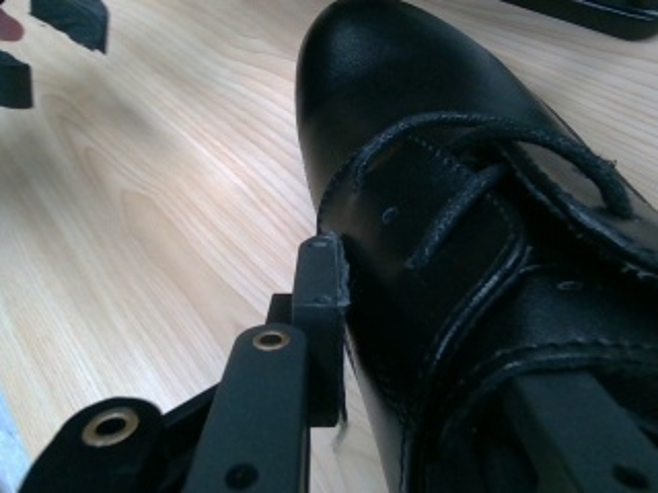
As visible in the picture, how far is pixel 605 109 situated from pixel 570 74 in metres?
0.025

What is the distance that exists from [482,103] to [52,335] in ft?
0.859

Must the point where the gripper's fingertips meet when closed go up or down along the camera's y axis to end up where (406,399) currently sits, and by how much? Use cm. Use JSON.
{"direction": "down", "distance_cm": 1.8}

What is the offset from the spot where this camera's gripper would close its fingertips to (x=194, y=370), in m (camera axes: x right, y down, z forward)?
(-0.075, 0.054, 0.104)

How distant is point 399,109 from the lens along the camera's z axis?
0.116 metres

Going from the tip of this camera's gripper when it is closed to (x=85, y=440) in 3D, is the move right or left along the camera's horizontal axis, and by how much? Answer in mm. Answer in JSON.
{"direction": "left", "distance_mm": 41}

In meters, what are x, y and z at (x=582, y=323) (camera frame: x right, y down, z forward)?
(0.037, 0.011, 0.064)

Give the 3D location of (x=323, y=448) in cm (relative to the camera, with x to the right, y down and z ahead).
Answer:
(-0.2, 8.3, 18.2)

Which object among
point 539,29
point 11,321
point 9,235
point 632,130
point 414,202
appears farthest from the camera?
point 9,235

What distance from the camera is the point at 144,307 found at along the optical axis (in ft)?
0.791

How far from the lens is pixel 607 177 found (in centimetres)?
7.7

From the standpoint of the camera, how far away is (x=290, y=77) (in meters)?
0.265

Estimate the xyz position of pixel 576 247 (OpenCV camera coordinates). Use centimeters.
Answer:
(4.0, 0.0, 7.1)

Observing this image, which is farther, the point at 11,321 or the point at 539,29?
the point at 11,321

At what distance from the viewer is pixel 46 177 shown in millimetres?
313

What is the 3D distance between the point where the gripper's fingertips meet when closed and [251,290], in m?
0.120

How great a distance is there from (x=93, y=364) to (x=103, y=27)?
173 millimetres

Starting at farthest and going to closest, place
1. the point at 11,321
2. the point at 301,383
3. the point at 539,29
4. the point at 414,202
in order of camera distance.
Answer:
the point at 11,321 → the point at 539,29 → the point at 414,202 → the point at 301,383

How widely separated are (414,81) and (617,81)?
5.09 inches

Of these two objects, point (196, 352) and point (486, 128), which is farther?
point (196, 352)

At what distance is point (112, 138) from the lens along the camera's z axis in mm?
303

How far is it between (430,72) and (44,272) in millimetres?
265

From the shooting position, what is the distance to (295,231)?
22.5 cm

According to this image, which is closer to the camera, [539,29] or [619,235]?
[619,235]

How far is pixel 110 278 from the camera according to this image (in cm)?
25.8

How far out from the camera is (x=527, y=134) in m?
0.085
